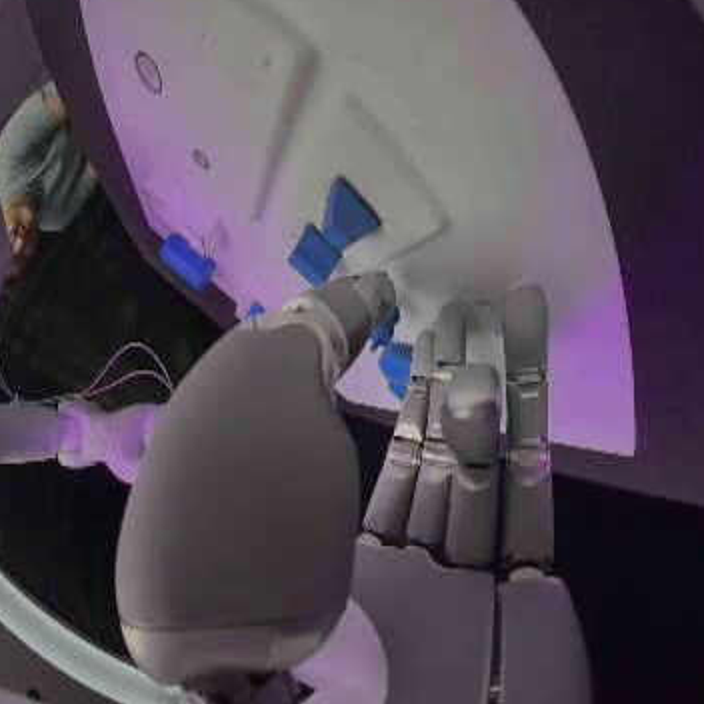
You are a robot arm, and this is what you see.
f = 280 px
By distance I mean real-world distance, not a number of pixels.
The distance from pixel (361, 227) to pixel (567, 315) is 0.087 m.
Between pixel (495, 337) and pixel (383, 109), the greater distance from the camera belongs to pixel (495, 337).
The range from the camera to pixel (567, 315) is 0.089 m.
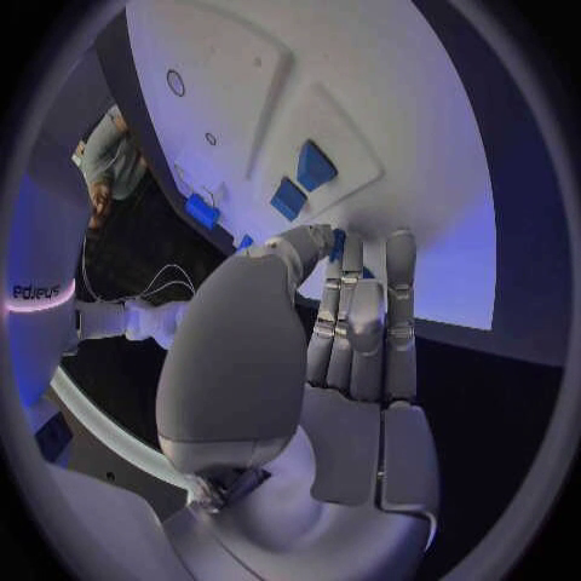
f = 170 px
The distance from pixel (425, 240) to pixel (377, 187) is 0.045 m.
Between pixel (272, 147) and pixel (360, 166), the greater distance from the camera belongs to pixel (272, 147).
The range from the camera to pixel (317, 201) is 0.116 m.
